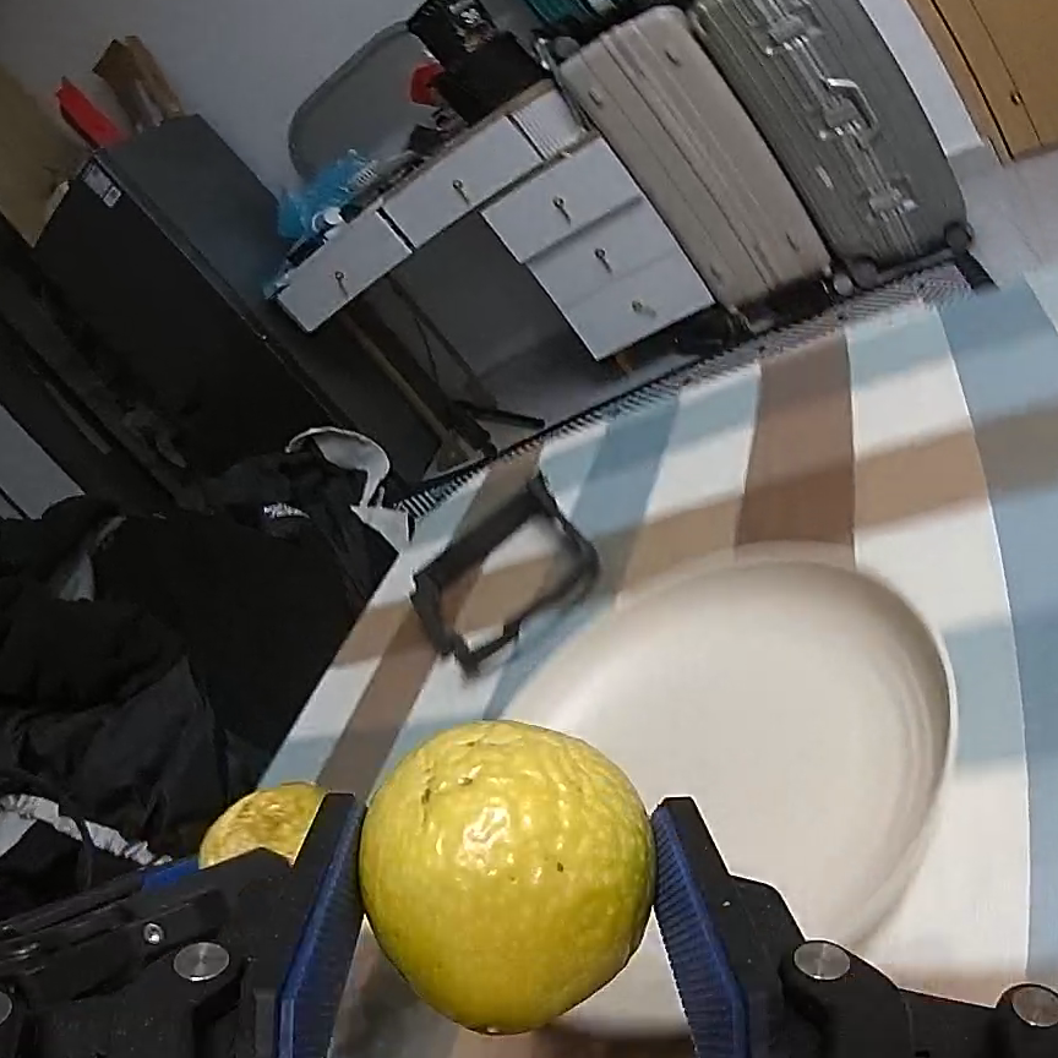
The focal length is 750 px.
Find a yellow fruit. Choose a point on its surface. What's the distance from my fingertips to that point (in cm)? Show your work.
Where the fingertips would meet: at (514, 842), depth: about 12.9 cm
Yellow fruit: at (507, 879), depth: about 10.0 cm
Ahead = object depth - fingertip depth = 10.0 - 12.9 = -2.9 cm
Right of the fingertips: about -0.1 cm
Down from the fingertips: about -0.3 cm
Distance = sqrt(ahead^2 + right^2 + down^2) = sqrt((-2.9)^2 + (-0.1)^2 + (-0.3)^2) = 2.9 cm
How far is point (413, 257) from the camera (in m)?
2.17
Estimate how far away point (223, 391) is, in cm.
215.2
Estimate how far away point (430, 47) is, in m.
1.36
